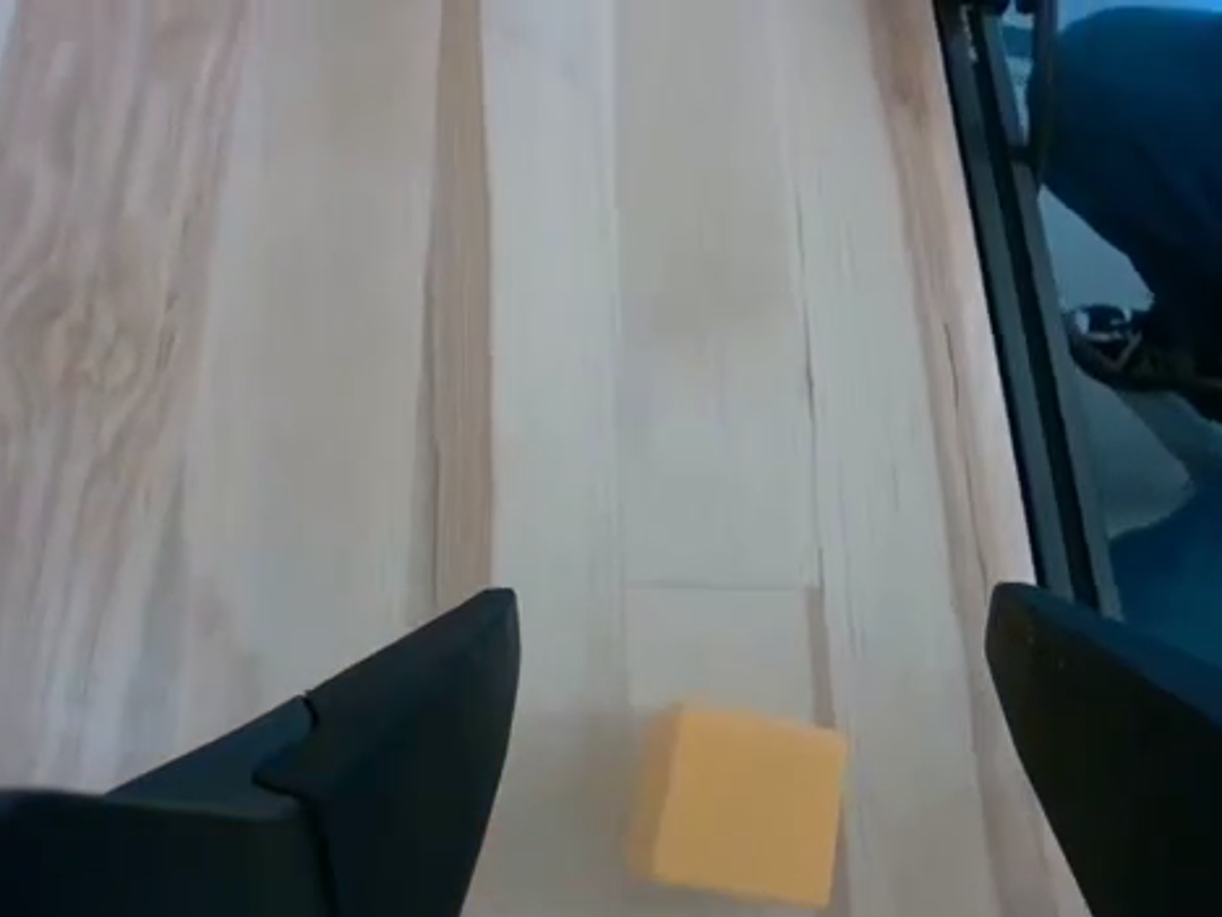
Prompt: In the real world, how wide is the block at (740,782)? Use mm. Format: JSON
Response: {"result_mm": 34}

Prompt: At what distance from the camera does the block at (740,782) appear? Use mm. Format: JSON
Response: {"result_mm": 141}

